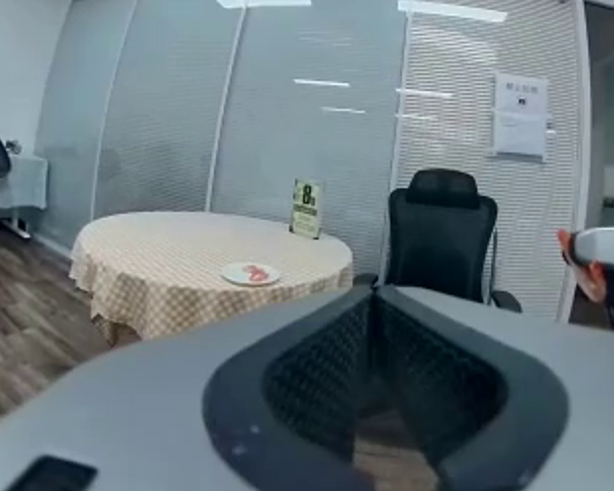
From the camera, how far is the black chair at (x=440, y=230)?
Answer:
4.3 ft
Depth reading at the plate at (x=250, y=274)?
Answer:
2.8 ft
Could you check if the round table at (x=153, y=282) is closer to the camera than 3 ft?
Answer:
yep
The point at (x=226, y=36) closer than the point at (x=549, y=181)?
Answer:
nope
